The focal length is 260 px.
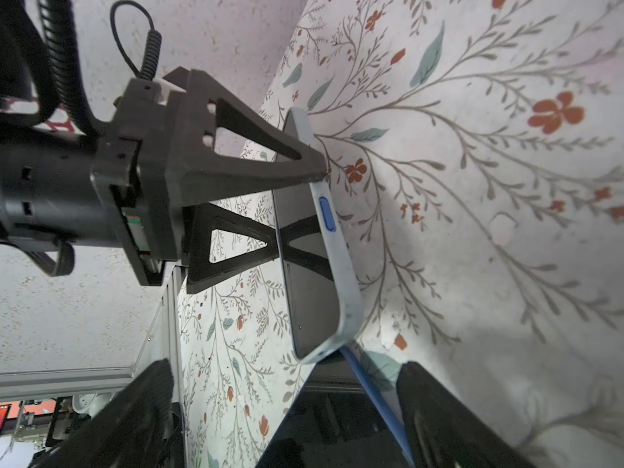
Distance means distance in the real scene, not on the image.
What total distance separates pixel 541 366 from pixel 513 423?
0.021 metres

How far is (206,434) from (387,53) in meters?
0.334

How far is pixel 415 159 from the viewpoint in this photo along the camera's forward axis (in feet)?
0.465

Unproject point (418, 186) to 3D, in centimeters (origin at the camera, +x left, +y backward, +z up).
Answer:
(-5.3, -13.7, 2.2)

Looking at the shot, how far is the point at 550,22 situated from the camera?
110mm

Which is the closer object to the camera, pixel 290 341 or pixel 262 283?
pixel 290 341

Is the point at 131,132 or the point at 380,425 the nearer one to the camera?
the point at 131,132

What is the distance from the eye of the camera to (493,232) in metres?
0.110

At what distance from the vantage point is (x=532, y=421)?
9.2 centimetres

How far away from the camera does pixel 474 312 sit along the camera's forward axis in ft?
0.359

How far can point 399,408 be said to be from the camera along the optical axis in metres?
0.123

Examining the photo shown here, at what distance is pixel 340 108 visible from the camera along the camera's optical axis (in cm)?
19.6

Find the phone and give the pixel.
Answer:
(309, 291)

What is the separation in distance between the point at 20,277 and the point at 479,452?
21.71 inches

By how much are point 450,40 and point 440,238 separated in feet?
0.321

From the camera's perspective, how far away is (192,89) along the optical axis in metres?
0.123

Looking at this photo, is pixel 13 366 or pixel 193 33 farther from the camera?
pixel 13 366

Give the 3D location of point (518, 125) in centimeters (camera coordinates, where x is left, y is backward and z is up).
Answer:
(-8.1, -11.1, 4.0)
